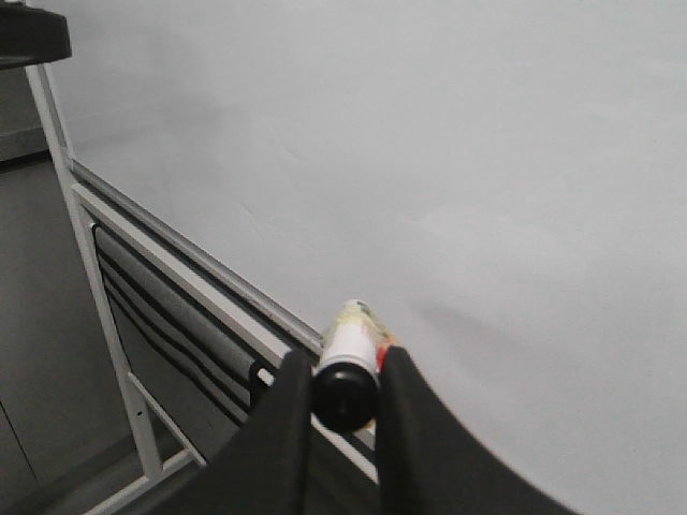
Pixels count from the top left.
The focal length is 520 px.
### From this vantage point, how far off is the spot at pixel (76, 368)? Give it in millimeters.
About 1039 millimeters from the camera.

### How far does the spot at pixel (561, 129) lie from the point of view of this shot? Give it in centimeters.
Roughly 21.6 centimeters.

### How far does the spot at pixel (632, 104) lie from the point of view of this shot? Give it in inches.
Maybe 7.6 inches.

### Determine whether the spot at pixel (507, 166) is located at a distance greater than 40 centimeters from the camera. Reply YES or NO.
NO.

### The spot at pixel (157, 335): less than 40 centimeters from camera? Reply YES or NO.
NO.

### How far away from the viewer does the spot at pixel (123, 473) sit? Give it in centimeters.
Approximately 122.7 centimeters.

